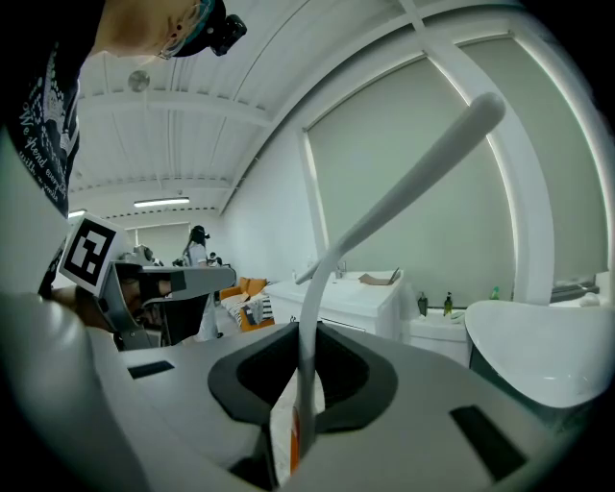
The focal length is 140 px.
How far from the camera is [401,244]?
990 millimetres

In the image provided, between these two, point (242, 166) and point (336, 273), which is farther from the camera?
point (242, 166)

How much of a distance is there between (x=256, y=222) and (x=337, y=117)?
1928 millimetres

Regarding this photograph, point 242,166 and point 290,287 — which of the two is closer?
point 290,287

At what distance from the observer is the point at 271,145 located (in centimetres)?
181.5

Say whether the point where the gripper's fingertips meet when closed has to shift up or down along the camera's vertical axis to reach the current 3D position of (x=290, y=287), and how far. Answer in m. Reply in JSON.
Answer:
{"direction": "down", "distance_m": 0.282}

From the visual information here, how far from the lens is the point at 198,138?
148.3cm

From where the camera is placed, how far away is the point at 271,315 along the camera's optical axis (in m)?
1.568

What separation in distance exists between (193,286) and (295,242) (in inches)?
59.77

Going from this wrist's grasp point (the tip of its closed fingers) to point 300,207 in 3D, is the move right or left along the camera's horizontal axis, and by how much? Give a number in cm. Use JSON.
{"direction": "left", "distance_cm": 8.2}

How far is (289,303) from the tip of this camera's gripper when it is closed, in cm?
96.8

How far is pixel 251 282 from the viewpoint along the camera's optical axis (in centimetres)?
243.1

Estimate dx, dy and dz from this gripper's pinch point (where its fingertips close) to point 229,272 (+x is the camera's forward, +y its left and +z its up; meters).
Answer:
(0.059, 0.091, 0.022)

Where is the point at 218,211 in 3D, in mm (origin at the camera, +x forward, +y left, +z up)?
(4350, 3017, 1179)

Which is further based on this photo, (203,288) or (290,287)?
(290,287)

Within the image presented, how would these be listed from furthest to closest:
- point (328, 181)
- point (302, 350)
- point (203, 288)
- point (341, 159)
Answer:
point (328, 181)
point (341, 159)
point (203, 288)
point (302, 350)

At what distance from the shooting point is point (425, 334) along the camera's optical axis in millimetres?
738

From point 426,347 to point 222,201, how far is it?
16.135ft

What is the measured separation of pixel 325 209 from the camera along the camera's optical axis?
4.925 ft

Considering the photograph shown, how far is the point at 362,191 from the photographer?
1.164 meters

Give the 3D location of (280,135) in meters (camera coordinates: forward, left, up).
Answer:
(1.645, 0.381, 1.484)

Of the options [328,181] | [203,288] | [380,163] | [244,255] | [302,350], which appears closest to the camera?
[302,350]

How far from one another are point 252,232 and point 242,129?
5.538 feet

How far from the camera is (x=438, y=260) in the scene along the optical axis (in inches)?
31.39

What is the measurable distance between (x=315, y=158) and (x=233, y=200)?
274.2 centimetres

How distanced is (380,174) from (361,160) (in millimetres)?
218

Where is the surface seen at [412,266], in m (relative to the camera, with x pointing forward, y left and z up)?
(0.941, -0.773, -0.146)
